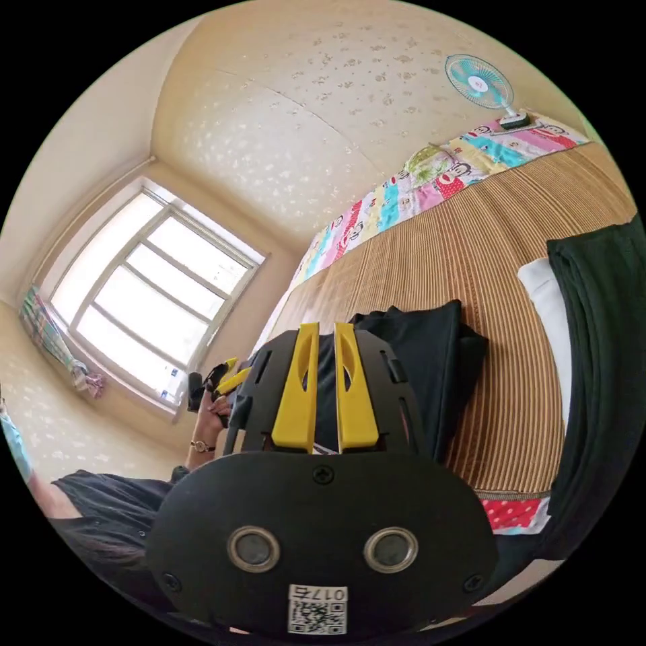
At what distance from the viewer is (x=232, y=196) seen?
1.597 metres

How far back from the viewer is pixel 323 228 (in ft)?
5.568

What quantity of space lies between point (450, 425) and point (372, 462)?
26.4 cm

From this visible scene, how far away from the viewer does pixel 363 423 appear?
0.209ft

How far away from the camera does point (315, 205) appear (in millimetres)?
1495

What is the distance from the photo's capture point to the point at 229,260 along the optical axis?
1.890 metres

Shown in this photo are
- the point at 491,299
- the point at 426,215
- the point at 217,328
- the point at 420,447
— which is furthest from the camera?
the point at 217,328

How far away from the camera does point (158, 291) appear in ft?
4.532

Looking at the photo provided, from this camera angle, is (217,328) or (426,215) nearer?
(426,215)

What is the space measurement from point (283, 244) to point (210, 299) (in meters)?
1.008

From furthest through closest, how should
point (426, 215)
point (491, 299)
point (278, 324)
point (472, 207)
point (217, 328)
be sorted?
1. point (217, 328)
2. point (278, 324)
3. point (426, 215)
4. point (472, 207)
5. point (491, 299)

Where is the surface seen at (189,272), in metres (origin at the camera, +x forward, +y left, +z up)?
(1.591, 1.377, 0.584)

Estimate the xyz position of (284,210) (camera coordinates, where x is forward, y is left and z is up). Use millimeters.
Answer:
(1636, 386, 1183)

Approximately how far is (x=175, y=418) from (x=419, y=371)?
1815 mm

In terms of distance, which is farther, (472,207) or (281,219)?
(281,219)

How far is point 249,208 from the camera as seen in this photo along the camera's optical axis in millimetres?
1707

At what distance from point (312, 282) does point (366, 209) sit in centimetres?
62.2

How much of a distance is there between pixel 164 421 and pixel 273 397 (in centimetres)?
187.3

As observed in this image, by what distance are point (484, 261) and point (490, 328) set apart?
0.170 meters

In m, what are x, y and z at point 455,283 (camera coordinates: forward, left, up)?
(0.349, -0.291, 0.101)

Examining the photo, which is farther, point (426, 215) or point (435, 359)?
point (426, 215)

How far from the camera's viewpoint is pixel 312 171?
1.208 m

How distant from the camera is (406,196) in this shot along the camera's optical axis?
0.760m
